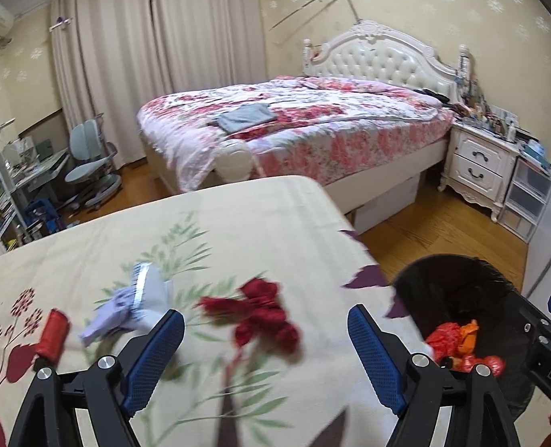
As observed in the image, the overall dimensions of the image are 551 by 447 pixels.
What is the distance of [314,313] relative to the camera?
0.595 ft

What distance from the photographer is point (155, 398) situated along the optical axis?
12.2 centimetres

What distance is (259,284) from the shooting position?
18.8 centimetres

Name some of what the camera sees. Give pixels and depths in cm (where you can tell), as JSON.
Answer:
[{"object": "small red roll", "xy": [54, 334]}, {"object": "white-lilac wrapper", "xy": [132, 302]}, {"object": "desk chair", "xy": [90, 164], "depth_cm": 174.4}, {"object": "cream floral tablecloth", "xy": [222, 233], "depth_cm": 27.1}, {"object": "crumpled dark red wrapper", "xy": [262, 317], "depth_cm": 15.6}]

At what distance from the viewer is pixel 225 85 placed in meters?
2.64

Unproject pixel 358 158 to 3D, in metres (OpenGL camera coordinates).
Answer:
(0.301, 0.242, -0.845)

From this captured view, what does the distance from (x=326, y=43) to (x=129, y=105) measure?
2.23 m

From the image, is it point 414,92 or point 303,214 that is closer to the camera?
point 303,214

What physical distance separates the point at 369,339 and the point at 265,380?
0.09m

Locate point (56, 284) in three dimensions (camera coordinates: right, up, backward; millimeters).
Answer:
(-281, -71, -215)

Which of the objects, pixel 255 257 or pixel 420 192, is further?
pixel 420 192

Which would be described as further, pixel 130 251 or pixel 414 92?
pixel 414 92

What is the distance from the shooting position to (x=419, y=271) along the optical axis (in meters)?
0.30

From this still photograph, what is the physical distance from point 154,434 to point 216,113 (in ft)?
3.43

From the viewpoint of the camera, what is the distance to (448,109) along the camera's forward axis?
127.6cm

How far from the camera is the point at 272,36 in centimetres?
259.4

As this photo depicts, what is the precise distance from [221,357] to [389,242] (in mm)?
1186

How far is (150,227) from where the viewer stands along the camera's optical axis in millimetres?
294
